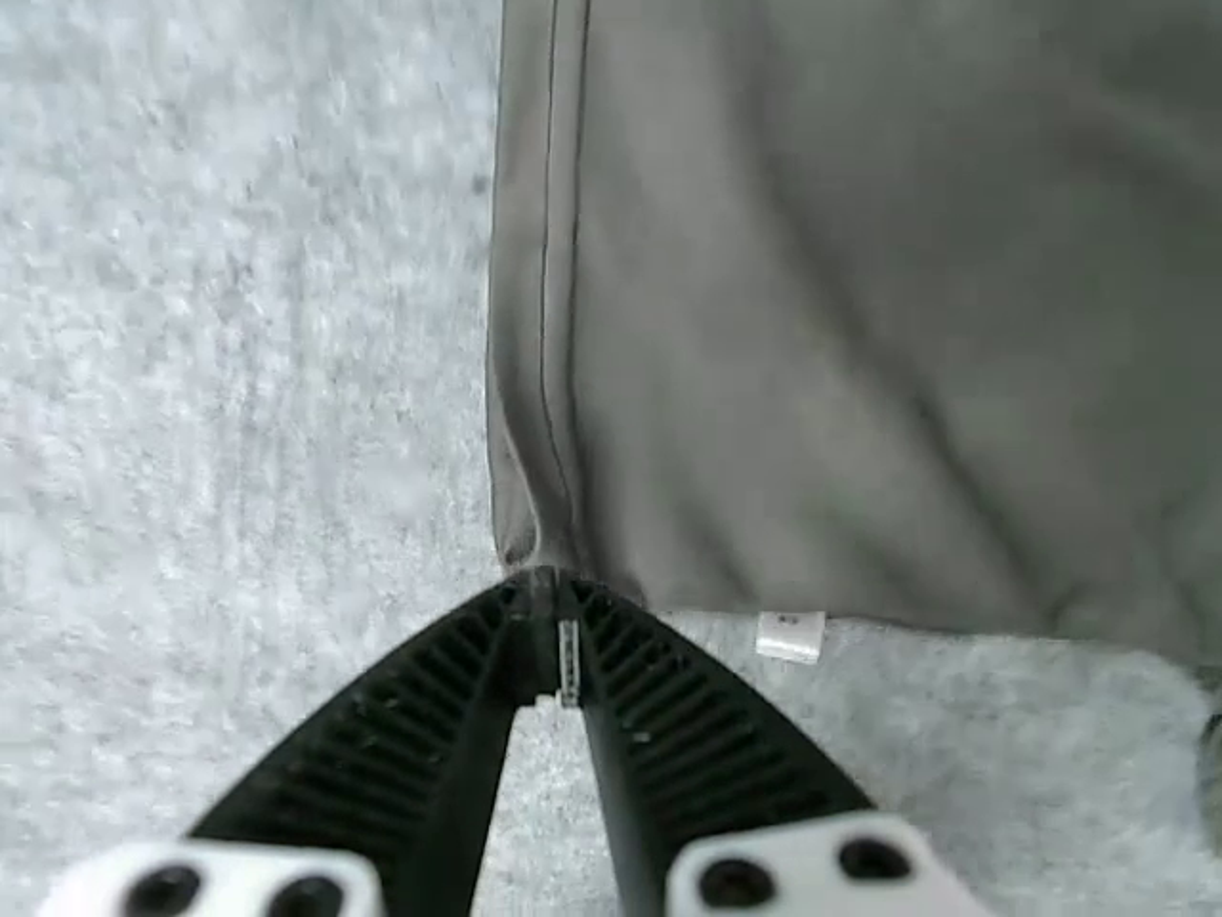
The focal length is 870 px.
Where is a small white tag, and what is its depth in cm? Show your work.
Pixel: (787, 637)
Edges: (755, 638), (821, 638)
Size in the image = 821 - 755 = 66 px
Physical size: about 1.7 cm
Distance from the camera = focal length * physical size / size in the image = 870 * 1.7 / 66 = 22.4 cm
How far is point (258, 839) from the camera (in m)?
0.079
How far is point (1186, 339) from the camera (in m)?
0.197
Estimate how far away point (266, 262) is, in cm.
19.3
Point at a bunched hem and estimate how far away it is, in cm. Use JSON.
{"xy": [526, 545], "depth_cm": 21.0}
